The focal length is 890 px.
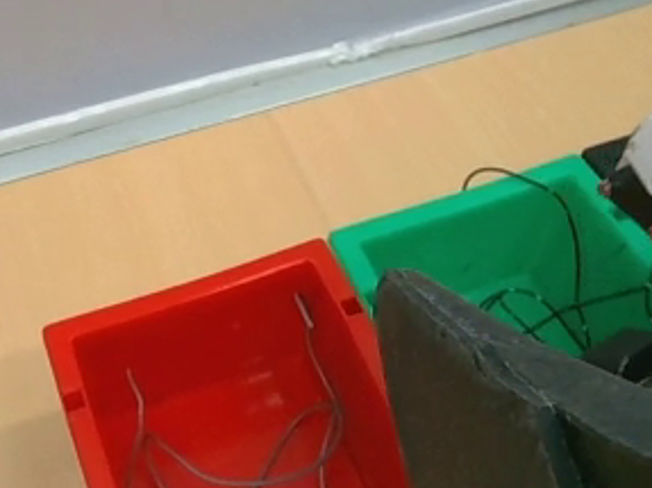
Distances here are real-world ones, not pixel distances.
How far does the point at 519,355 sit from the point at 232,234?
1.178 ft

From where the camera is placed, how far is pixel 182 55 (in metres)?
0.511

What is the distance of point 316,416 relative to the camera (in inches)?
15.86

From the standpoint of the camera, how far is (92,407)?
1.092ft

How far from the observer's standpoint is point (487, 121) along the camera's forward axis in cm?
52.0

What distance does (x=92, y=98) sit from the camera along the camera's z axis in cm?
50.5

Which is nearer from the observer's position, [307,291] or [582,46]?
[307,291]

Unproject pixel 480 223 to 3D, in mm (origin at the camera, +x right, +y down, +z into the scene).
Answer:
(64, -9, 394)

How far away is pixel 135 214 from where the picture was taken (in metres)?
0.463

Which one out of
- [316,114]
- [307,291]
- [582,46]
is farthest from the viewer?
[582,46]

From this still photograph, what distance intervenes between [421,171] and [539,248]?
92mm

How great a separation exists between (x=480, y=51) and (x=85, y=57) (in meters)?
0.239

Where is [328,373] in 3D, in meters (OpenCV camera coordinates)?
(0.000, 0.054, 0.384)

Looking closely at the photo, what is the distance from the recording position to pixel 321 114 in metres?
0.515

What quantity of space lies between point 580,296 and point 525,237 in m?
0.036

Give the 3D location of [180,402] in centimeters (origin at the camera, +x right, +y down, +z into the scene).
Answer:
(-6.5, 7.1, 39.9)

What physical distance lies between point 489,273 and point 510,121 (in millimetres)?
125

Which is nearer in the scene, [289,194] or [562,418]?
[562,418]

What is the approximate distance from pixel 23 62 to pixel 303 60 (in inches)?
6.81

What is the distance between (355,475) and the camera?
38.9cm

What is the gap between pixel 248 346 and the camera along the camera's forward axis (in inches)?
15.33

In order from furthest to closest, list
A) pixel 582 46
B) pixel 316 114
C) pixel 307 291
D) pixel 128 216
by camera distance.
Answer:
pixel 582 46
pixel 316 114
pixel 128 216
pixel 307 291

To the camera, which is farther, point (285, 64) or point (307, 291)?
point (285, 64)
